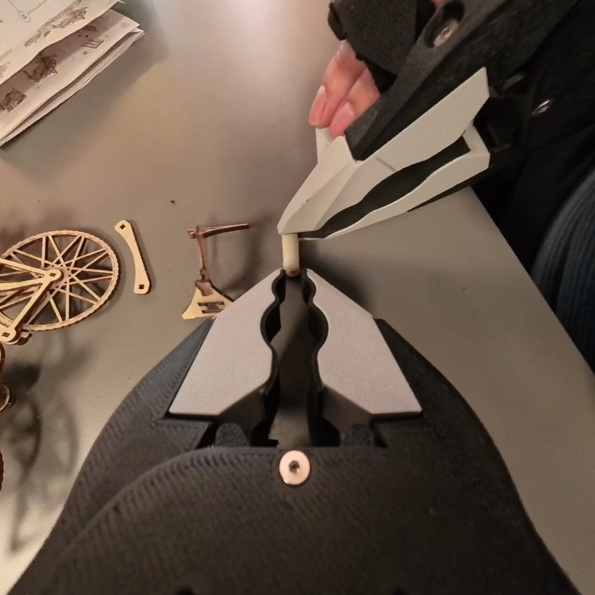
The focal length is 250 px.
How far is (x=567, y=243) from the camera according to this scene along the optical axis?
0.174 meters

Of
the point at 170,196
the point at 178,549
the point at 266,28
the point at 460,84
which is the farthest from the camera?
the point at 266,28

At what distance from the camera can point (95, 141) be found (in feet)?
0.636

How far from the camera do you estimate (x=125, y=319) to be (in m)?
0.153

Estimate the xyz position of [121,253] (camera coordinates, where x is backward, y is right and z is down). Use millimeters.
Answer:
(-166, -117, -29)

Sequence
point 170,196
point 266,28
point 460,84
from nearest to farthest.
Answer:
point 460,84 < point 170,196 < point 266,28

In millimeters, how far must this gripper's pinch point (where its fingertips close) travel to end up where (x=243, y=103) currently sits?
151

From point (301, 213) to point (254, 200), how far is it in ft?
0.204

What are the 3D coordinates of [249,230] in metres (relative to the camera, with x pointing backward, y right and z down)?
(-0.166, -0.032, -0.045)

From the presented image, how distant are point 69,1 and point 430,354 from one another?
0.437m

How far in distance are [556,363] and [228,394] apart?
0.558ft

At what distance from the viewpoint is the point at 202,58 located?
0.214m

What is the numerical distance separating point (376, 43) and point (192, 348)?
0.112 meters

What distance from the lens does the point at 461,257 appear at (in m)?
0.153

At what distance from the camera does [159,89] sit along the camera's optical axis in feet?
0.676

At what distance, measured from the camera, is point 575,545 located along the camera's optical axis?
11.1 centimetres

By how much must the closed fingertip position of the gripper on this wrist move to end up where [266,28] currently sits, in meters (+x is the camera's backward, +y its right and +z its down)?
(-0.068, -0.027, -0.223)

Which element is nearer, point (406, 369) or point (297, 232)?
point (406, 369)

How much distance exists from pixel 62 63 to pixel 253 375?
31.4 centimetres

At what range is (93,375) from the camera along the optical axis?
144mm

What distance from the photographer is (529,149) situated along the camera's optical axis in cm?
11.0

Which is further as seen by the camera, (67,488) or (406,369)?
(67,488)

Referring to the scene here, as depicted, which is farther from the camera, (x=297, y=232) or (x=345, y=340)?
(x=297, y=232)

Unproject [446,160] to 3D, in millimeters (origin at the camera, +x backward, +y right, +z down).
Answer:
(-107, 64, -58)

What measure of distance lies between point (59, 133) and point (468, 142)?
0.284m

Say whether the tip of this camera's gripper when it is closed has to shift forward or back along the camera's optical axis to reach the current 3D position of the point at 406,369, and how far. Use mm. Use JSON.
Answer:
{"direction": "back", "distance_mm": 76}

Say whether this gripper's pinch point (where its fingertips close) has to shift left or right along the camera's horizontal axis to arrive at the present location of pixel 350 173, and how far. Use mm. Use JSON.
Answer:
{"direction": "right", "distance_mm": 20}
